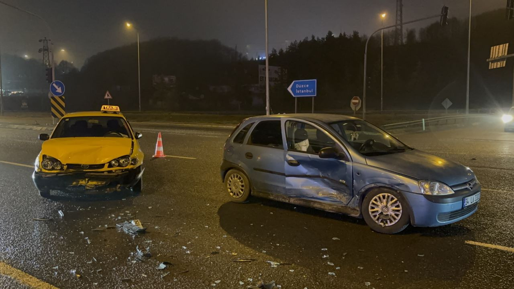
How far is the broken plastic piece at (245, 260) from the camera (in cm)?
417.6
